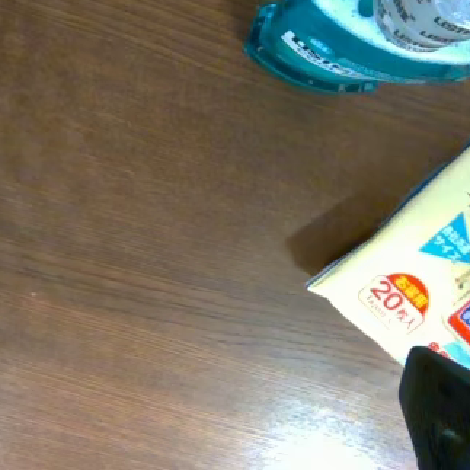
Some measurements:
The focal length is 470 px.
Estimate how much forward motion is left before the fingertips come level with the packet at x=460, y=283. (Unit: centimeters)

16.5

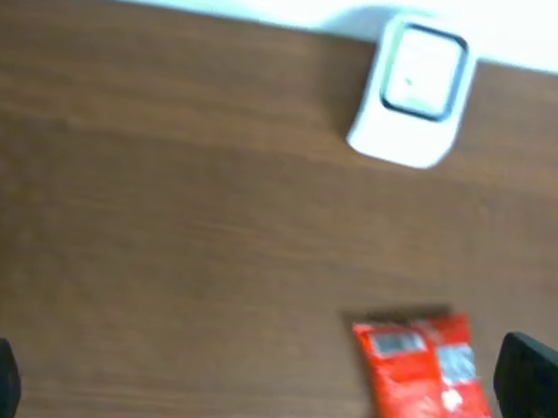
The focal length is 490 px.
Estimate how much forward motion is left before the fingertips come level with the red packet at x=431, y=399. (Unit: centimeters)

22.7

